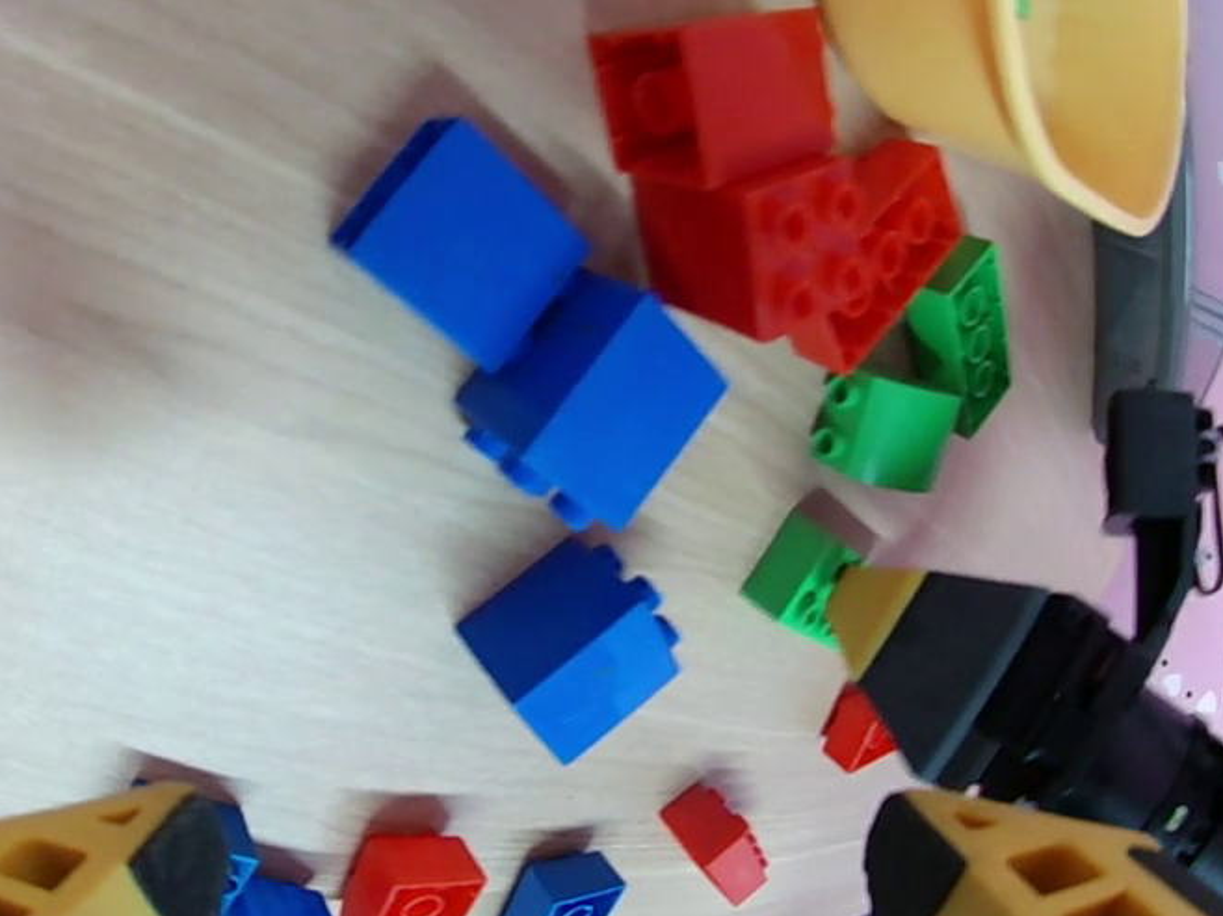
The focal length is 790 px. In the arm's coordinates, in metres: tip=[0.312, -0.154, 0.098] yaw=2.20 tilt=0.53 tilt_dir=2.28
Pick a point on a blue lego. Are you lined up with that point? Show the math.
Blue lego: at (452, 229)
Where the gripper would land: (331, 531)
Gap right in the image ≈ 0.023 m
Gap up in the image ≈ 0.062 m
Image right, in the arm's axes = (cos(yaw), sin(yaw)) = (cos(2.20), sin(2.20)) = (-0.589, 0.808)
Image up, in the arm's axes = (-sin(yaw), cos(yaw)) = (-0.808, -0.589)
Move = gap right × image right + gap up × image up = 0.023 × (-0.589, 0.808) + 0.062 × (-0.808, -0.589) = (-0.064, -0.018) m
Goal = tip + move = (0.312, -0.154) + (-0.064, -0.018) = (0.248, -0.172) m
Distance to move = √((-0.064)² + (-0.018)²) = 0.066 m
Lined up (within 0.02 m)? 0.066 ≥ 0.02, so no
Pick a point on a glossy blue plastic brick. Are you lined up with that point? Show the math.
Glossy blue plastic brick: at (562, 905)
Where the gripper would land: (331, 531)
Gap right in the image ≈ 0.051 m
Gap up in the image ≈ -0.157 m
Image right, in the arm's axes = (cos(yaw), sin(yaw)) = (cos(2.20), sin(2.20)) = (-0.589, 0.808)
Image up, in the arm's axes = (-sin(yaw), cos(yaw)) = (-0.808, -0.589)
Move = gap right × image right + gap up × image up = 0.051 × (-0.589, 0.808) + (-0.157) × (-0.808, -0.589) = (0.097, 0.134) m
Goal = tip + move = (0.312, -0.154) + (0.097, 0.134) = (0.409, -0.020) m
Distance to move = √(0.097² + 0.134²) = 0.165 m
Lined up (within 0.02 m)? 0.165 ≥ 0.02, so no
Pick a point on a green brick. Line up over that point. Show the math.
Green brick: at (959, 320)
Where the gripper would land: (331, 531)
Gap right in the image ≈ 0.188 m
Gap up in the image ≈ 0.032 m
Image right, in the arm's axes = (cos(yaw), sin(yaw)) = (cos(2.20), sin(2.20)) = (-0.589, 0.808)
Image up, in the arm's axes = (-sin(yaw), cos(yaw)) = (-0.808, -0.589)
Move = gap right × image right + gap up × image up = 0.188 × (-0.589, 0.808) + 0.032 × (-0.808, -0.589) = (-0.137, 0.133) m
Goal = tip + move = (0.312, -0.154) + (-0.137, 0.133) = (0.175, -0.021) m
Distance to move = √((-0.137)² + 0.133²) = 0.191 m
Lined up already (within 0.02 m)? 0.191 ≥ 0.02, so no
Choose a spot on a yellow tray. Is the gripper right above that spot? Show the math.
Yellow tray: at (1067, 93)
Where the gripper would land: (331, 531)
Gap right in the image ≈ 0.265 m
Gap up in the image ≈ 0.119 m
Image right, in the arm's axes = (cos(yaw), sin(yaw)) = (cos(2.20), sin(2.20)) = (-0.589, 0.808)
Image up, in the arm's axes = (-sin(yaw), cos(yaw)) = (-0.808, -0.589)
Move = gap right × image right + gap up × image up = 0.265 × (-0.589, 0.808) + 0.119 × (-0.808, -0.589) = (-0.252, 0.144) m
Goal = tip + move = (0.312, -0.154) + (-0.252, 0.144) = (0.060, -0.010) m
Distance to move = √((-0.252)² + 0.144²) = 0.290 m
Lined up (within 0.02 m)? 0.290 ≥ 0.02, so no
